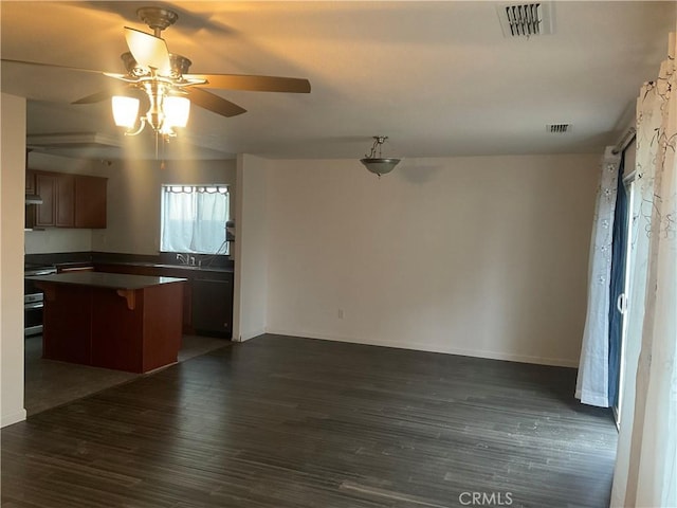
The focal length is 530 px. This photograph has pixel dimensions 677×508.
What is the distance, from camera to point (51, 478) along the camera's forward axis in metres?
3.21

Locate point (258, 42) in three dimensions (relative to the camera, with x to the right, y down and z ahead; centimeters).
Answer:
(-39, -103, 261)

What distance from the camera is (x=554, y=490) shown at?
3.25 meters

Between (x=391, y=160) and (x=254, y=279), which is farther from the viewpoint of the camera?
(x=254, y=279)

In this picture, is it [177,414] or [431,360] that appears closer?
[177,414]

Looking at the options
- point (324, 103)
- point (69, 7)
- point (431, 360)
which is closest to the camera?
point (69, 7)

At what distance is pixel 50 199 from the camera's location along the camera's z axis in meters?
7.46

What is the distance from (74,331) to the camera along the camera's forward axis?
5738 mm

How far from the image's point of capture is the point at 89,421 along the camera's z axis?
411 cm

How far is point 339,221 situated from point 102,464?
443cm

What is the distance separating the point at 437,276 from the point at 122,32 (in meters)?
4.94

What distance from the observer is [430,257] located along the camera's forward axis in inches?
266

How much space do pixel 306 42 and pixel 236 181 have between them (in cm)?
466

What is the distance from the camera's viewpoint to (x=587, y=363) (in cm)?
477

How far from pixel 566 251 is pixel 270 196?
12.9 feet

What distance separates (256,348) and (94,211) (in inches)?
144

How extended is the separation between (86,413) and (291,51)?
3312 mm

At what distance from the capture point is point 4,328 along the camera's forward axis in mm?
3898

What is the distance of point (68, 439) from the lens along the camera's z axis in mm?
3771

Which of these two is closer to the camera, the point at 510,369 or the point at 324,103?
the point at 324,103

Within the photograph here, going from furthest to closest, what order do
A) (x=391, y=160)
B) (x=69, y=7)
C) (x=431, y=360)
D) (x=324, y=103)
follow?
(x=431, y=360) → (x=391, y=160) → (x=324, y=103) → (x=69, y=7)

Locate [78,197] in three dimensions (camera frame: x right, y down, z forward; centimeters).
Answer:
(-385, -84, 790)

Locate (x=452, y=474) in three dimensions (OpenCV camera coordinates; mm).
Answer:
(728, 1412, 3414)
